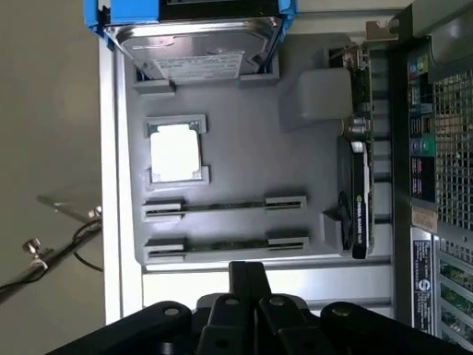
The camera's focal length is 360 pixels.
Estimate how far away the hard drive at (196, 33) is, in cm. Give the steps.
Physical span ≈ 10.8 cm
Opposite edges: (102, 37), (286, 30)
Span in pixels = √((286 − 102)² + (37 − 30)²) = 184 px
Depth = focal length × physical span / span in pixels = 360 × 10.8 / 184 = 21.1 cm
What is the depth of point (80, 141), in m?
1.184
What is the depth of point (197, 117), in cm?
32.9
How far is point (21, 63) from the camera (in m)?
1.200
